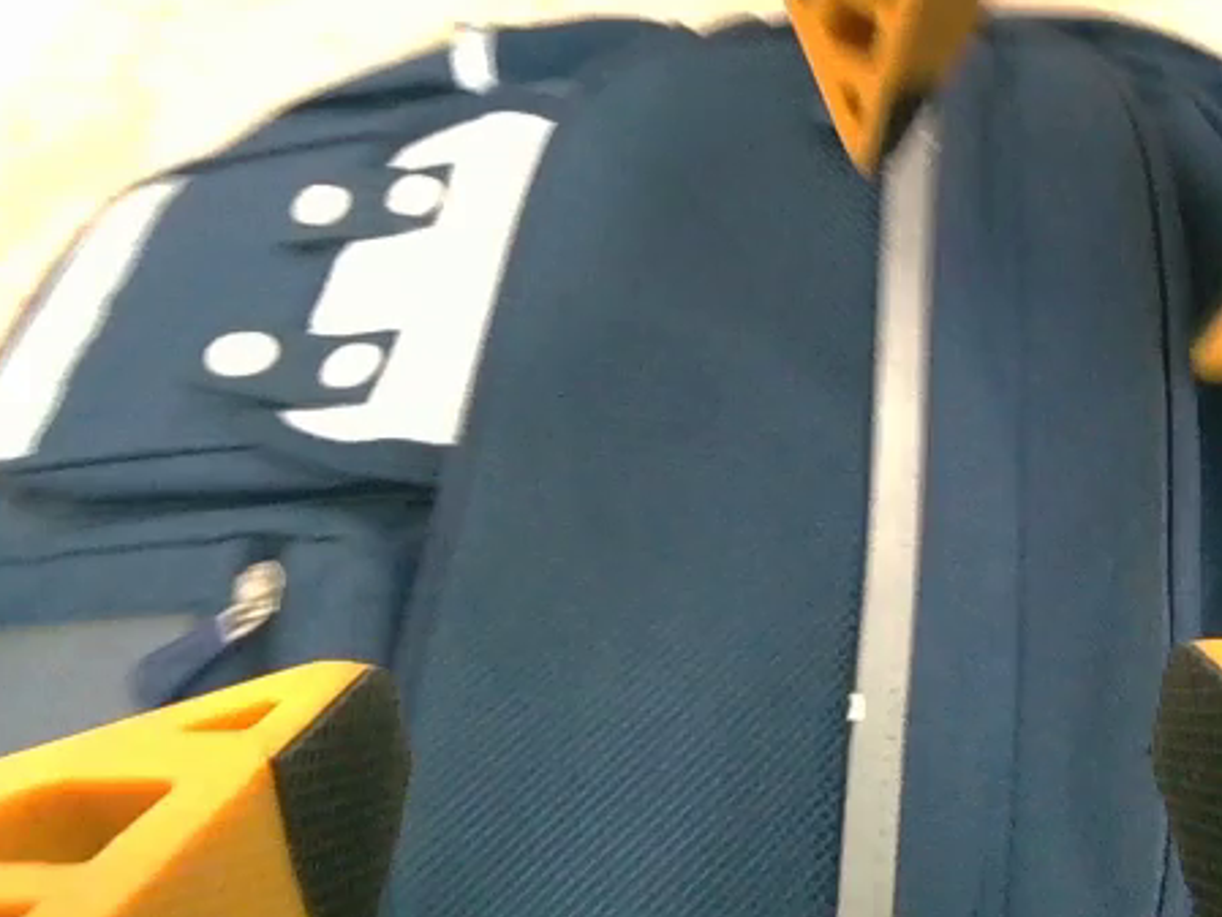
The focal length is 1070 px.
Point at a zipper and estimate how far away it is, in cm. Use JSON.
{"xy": [161, 676], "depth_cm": 25.9}
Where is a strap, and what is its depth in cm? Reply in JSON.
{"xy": [907, 208], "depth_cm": 24.2}
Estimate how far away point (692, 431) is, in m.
0.229
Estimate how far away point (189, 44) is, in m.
0.557
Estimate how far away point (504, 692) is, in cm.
21.0
